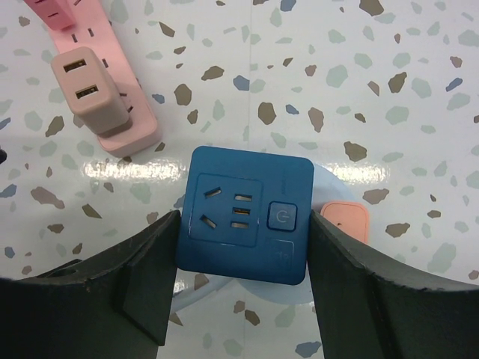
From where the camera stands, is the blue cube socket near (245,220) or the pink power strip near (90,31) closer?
the blue cube socket
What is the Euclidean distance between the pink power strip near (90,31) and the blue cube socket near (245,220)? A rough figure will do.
approx. 20 centimetres
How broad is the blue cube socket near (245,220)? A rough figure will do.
approx. 6 centimetres
